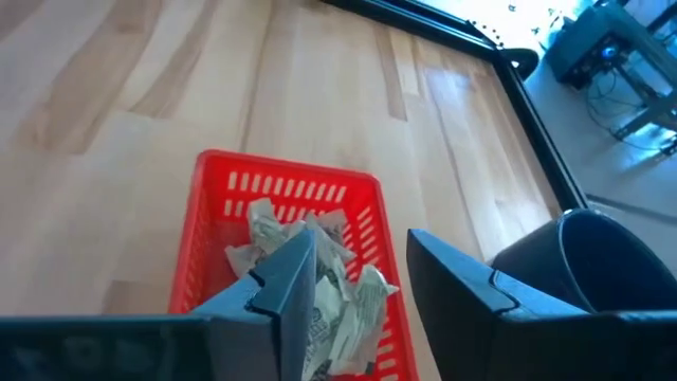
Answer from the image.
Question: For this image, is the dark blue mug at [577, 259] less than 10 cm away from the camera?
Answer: No.

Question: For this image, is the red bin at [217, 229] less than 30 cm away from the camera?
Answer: Yes.

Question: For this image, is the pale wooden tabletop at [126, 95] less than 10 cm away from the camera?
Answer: No.

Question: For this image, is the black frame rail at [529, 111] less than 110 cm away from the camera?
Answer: Yes.

